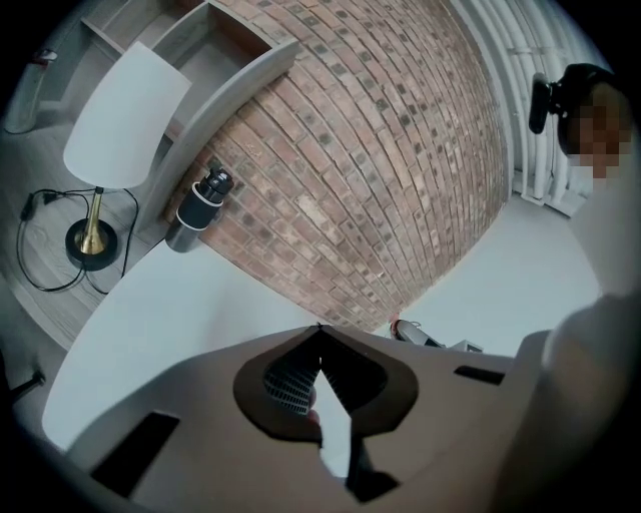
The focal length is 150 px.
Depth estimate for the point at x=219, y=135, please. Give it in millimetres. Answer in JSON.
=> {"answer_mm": 315}
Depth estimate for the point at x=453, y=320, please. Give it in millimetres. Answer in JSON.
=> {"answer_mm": 785}
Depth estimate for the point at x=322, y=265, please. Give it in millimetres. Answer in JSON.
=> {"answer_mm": 618}
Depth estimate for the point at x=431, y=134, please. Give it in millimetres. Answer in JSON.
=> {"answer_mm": 422}
